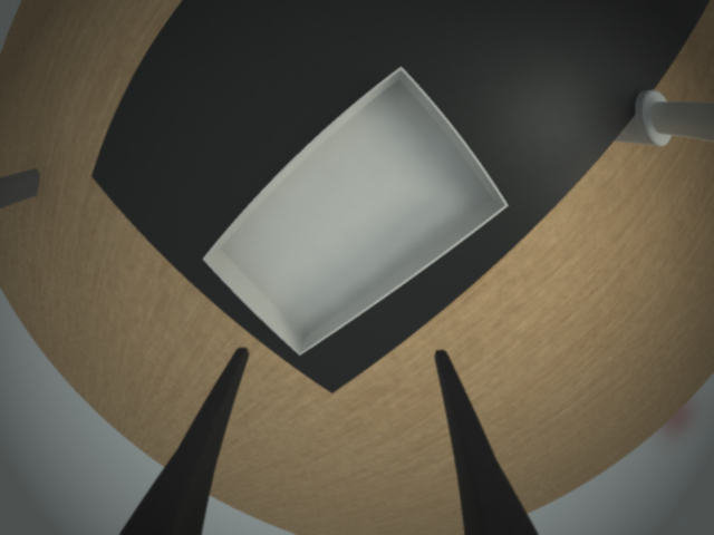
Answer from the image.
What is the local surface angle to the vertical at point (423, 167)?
90 degrees
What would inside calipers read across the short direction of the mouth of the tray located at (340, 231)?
19 centimetres
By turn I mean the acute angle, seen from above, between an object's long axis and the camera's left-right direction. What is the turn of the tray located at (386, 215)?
41 degrees
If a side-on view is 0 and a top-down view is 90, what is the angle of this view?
67 degrees
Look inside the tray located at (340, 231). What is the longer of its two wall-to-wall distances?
33 centimetres
